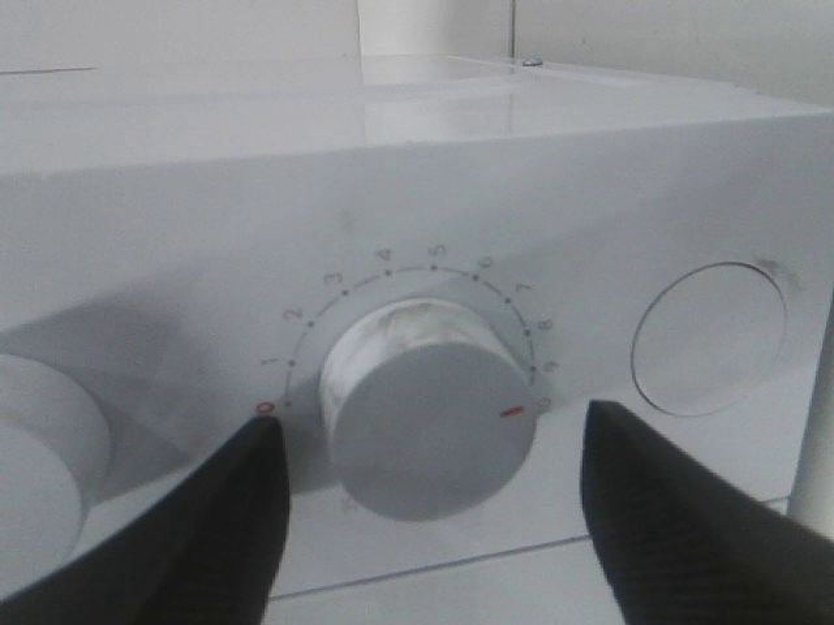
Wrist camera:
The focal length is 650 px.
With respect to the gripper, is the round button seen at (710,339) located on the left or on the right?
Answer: right
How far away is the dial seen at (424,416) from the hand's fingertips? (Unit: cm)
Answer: 1.4 centimetres
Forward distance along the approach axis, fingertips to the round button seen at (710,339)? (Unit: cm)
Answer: 1.9 centimetres
